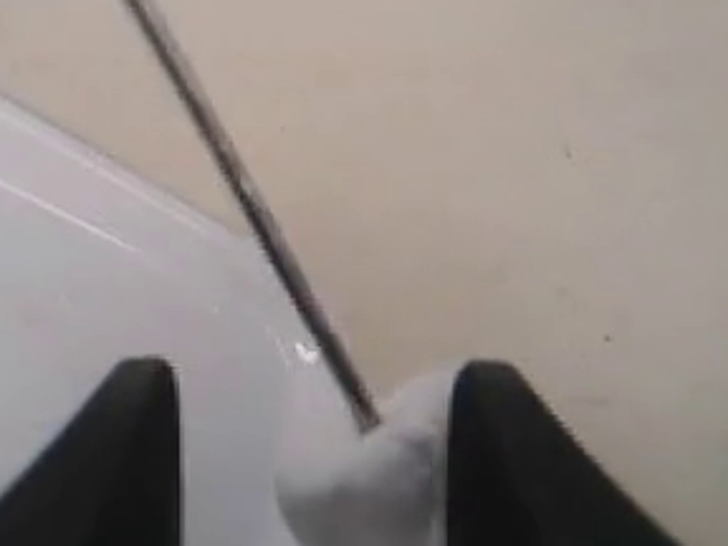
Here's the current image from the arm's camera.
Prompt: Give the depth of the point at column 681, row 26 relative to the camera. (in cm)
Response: I'd say 63.3 centimetres.

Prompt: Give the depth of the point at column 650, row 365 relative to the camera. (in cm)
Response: I'd say 51.0 centimetres.

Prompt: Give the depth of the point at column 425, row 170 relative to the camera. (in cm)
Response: I'd say 44.7 centimetres.

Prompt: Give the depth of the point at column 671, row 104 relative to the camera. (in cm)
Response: I'd say 59.6 centimetres.

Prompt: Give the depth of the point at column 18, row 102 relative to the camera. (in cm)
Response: I'd say 33.0 centimetres.

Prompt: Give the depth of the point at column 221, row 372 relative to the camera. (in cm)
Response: I'd say 34.9 centimetres.

